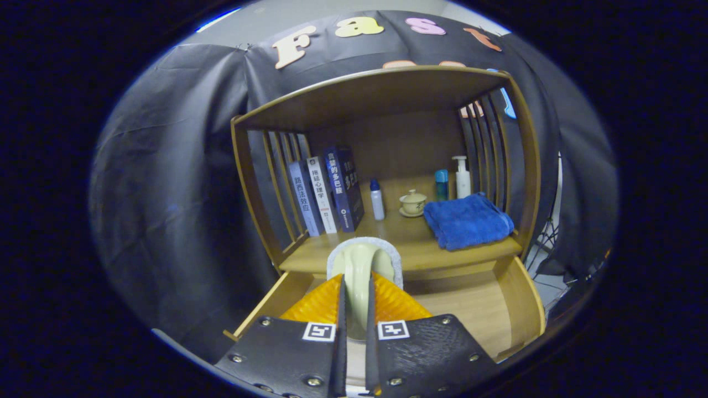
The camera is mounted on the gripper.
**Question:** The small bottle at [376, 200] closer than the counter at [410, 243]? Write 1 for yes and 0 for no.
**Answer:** 0

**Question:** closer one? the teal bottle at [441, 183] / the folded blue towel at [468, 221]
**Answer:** the folded blue towel

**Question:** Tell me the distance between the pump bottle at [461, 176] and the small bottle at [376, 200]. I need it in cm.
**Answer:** 27.4 cm

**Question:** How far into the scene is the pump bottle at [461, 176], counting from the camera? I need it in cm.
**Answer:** 47.0 cm

